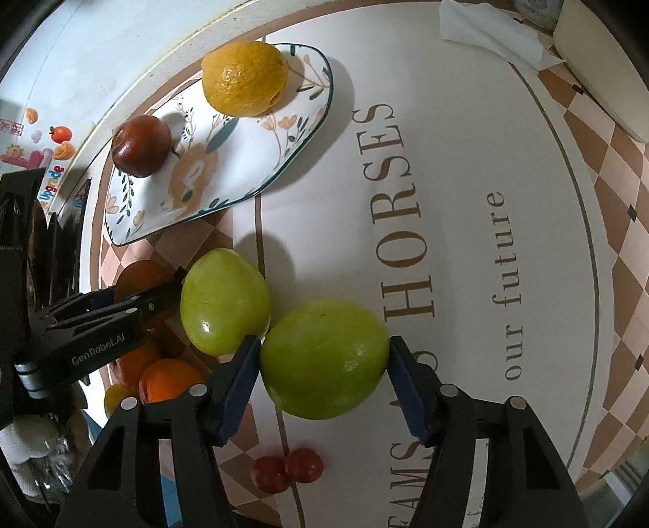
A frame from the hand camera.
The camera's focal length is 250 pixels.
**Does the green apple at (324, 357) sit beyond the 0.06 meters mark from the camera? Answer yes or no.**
yes

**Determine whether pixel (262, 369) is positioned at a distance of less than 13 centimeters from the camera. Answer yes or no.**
yes

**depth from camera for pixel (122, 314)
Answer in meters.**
It's about 0.100 meters away.

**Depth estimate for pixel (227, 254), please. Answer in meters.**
It's 0.129 meters away.

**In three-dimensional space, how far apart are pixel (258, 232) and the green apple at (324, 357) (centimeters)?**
Looks like 10.4 centimeters.

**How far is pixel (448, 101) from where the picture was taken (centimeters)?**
13.1 centimeters from the camera.

